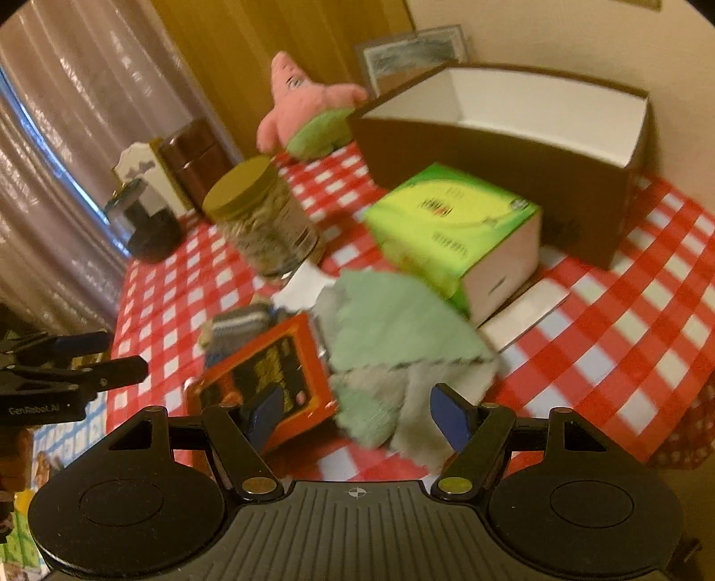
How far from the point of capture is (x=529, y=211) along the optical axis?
227 millimetres

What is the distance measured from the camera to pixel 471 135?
0.869ft

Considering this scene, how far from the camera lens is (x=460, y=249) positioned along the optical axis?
0.227m

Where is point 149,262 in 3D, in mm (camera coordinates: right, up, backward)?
(-419, 95, -578)

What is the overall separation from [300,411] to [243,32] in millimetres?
704

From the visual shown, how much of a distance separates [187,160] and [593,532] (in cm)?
64.1

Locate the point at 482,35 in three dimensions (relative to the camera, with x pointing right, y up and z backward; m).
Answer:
(0.236, 0.514, -0.433)

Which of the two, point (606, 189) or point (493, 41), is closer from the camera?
point (606, 189)

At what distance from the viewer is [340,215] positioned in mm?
455

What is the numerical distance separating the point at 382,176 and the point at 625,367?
0.371m

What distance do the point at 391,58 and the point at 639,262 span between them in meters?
0.568

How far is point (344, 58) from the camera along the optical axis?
0.591 metres

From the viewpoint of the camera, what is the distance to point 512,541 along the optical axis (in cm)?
3.8

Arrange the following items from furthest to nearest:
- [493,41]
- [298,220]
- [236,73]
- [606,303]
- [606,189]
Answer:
[236,73]
[493,41]
[298,220]
[606,303]
[606,189]

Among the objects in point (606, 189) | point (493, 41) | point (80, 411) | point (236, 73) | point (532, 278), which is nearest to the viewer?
point (80, 411)

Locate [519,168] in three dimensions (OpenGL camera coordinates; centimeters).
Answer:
(14.4, 12.5, -25.2)

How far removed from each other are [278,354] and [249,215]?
0.152m

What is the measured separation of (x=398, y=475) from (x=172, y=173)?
599 millimetres

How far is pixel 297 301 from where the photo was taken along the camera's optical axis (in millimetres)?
371

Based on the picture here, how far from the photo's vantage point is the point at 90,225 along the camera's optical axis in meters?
1.224

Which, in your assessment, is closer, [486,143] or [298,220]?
[486,143]

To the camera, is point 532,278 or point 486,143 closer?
point 486,143

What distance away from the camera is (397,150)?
0.362 meters
